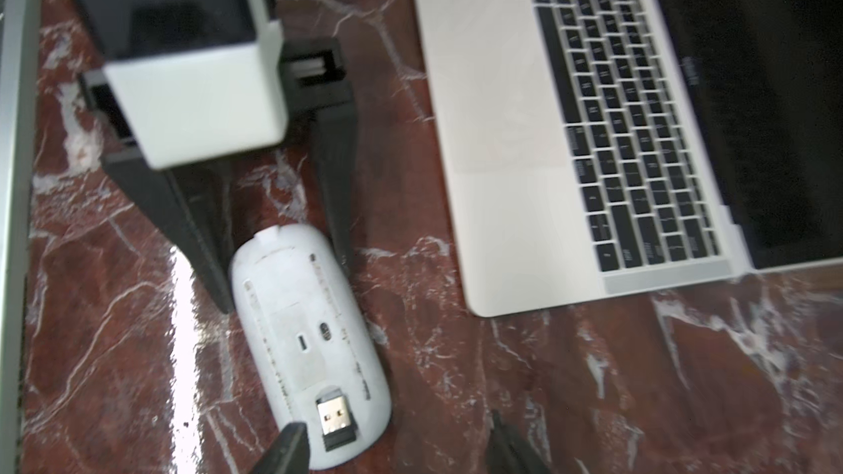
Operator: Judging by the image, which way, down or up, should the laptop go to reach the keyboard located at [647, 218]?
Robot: down
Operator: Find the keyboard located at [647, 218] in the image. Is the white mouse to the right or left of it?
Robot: left
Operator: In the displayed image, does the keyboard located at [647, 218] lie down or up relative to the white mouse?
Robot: up
